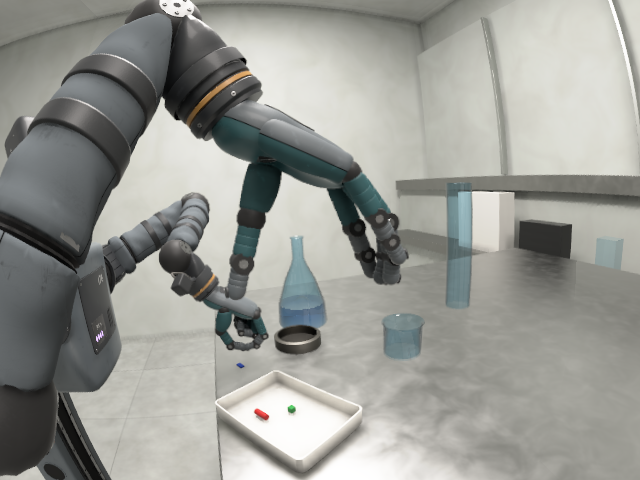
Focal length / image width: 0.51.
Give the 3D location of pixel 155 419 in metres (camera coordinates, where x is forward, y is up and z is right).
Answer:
(1.492, -1.014, -0.929)

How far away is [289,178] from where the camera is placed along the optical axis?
2782 mm

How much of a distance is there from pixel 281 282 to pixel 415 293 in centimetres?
204.7

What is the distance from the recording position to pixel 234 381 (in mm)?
533

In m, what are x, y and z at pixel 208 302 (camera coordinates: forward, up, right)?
(0.548, -0.110, -0.197)

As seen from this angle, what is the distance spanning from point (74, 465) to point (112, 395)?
1.609 m

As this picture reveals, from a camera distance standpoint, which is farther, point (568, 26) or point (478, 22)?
point (478, 22)

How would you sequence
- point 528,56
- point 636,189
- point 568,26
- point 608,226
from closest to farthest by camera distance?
point 636,189
point 608,226
point 568,26
point 528,56

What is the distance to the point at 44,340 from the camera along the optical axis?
4.01 inches

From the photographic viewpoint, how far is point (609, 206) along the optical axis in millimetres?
1119

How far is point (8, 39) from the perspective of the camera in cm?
166.6

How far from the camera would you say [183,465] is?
1172 mm

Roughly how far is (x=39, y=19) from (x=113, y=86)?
11.114 feet

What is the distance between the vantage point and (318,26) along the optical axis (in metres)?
2.655

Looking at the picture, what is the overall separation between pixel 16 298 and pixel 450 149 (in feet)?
10.093

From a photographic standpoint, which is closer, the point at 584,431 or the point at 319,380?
the point at 584,431

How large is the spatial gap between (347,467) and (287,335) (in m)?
0.406

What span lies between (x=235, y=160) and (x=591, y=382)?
2687 mm

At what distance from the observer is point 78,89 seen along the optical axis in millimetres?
118

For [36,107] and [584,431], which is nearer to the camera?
[584,431]

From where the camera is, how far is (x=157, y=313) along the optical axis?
257.9 cm

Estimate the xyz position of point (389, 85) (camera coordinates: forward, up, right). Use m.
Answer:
(2.942, 1.529, 0.688)

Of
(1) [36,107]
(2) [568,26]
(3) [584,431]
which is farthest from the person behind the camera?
(1) [36,107]
